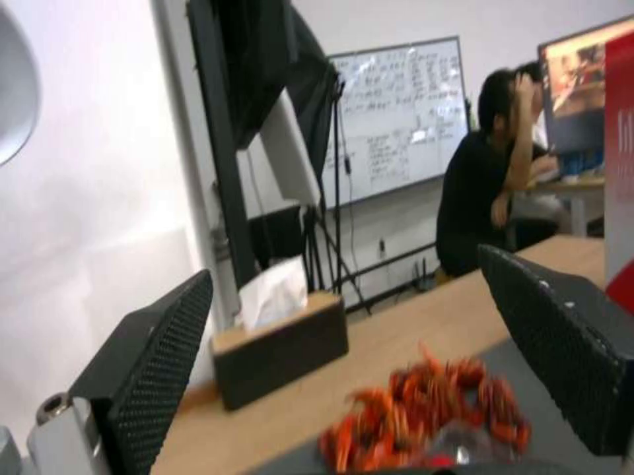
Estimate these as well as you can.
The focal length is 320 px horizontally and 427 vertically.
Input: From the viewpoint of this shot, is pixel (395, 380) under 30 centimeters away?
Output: no
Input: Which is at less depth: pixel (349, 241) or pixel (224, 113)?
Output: pixel (224, 113)
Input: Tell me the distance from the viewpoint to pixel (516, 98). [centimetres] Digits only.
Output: 157
